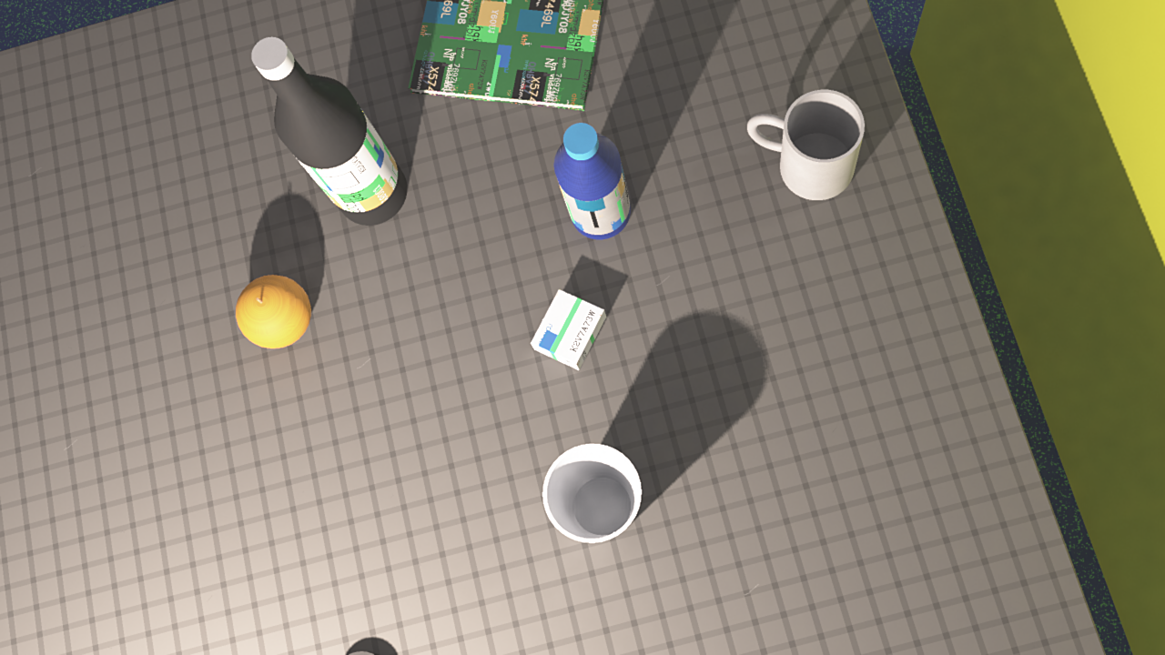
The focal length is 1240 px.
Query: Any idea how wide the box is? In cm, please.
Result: around 5.4 cm
